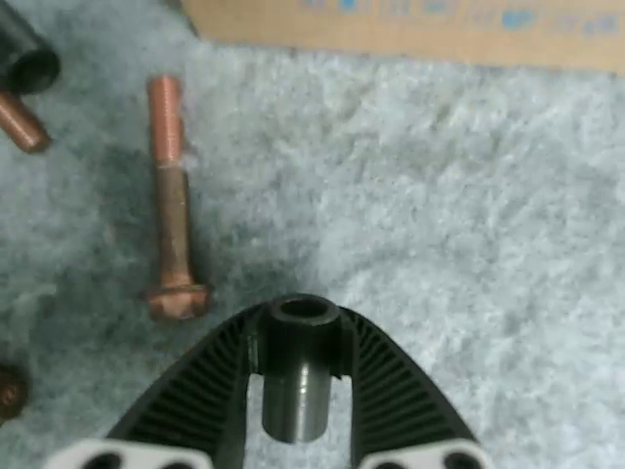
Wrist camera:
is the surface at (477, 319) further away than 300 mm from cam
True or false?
false
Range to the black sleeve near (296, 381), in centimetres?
10.7 cm, roughly.
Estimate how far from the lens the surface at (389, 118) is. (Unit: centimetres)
Somewhere near 14.1 cm.
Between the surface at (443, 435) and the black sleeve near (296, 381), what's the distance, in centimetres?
Approximately 3.9 cm.
